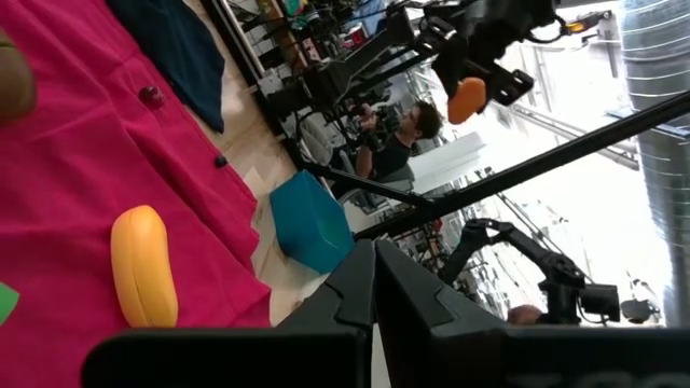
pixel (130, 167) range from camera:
28.0 cm
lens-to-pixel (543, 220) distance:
415.3 cm
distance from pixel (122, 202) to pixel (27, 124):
7.3 cm
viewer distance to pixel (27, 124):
21.8 cm
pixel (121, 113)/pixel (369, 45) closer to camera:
pixel (121, 113)
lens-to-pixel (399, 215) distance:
82.6 cm
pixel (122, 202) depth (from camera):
26.2 cm
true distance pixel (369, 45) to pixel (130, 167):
52.4 cm
